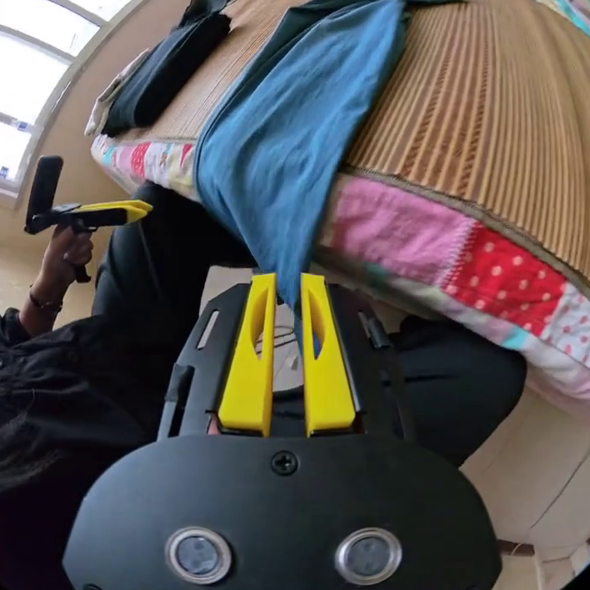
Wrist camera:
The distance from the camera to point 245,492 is 40 mm.
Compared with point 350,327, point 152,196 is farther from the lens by 268 mm.
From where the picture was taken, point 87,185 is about 1015 mm away.
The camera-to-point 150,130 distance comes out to 382 mm.
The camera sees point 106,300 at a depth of 329 mm.
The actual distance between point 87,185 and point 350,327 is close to 1743 mm.
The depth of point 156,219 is 350 mm.
